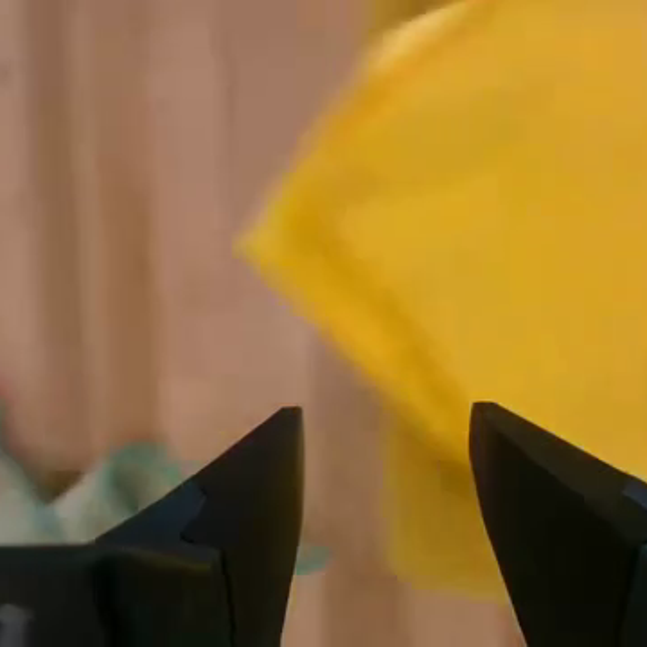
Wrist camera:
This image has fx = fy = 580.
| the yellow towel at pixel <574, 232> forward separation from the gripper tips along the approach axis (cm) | 9.9 |
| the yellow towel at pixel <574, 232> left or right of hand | right |
